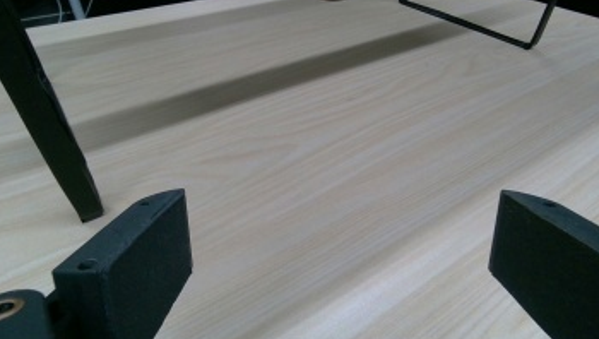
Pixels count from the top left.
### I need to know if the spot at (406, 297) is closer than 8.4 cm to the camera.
No

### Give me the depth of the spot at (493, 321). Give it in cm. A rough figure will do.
15 cm

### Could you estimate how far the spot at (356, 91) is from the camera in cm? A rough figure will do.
30 cm

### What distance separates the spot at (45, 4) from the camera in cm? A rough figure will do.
187 cm

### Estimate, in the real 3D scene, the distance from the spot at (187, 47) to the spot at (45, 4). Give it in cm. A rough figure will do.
202 cm

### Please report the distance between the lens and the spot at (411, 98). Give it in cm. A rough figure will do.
29 cm

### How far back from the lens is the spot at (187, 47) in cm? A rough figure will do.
36 cm

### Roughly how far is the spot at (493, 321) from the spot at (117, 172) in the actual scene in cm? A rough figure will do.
21 cm

